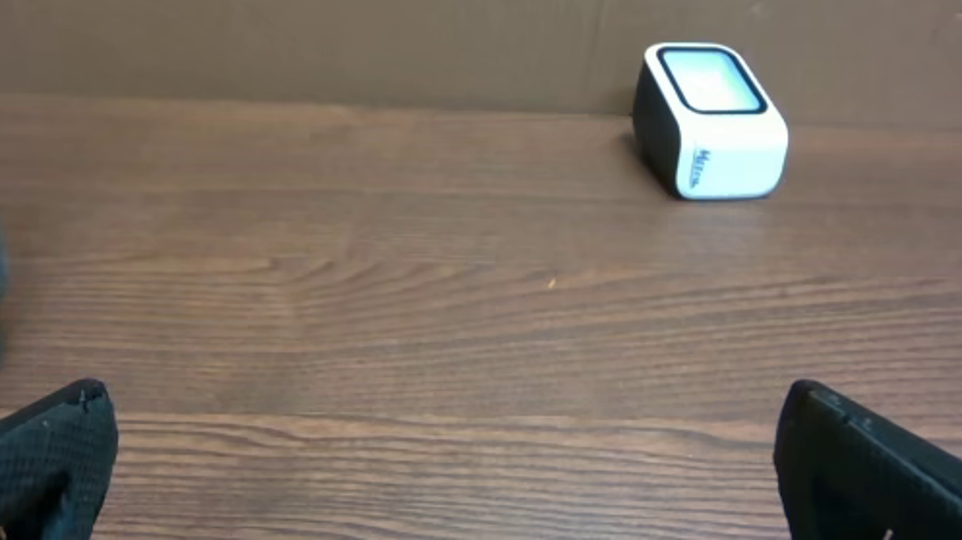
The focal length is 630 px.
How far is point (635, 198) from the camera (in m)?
0.488
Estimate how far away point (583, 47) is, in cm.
60.0
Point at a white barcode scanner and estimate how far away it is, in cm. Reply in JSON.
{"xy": [707, 120], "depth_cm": 46.9}
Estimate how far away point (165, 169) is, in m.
0.486
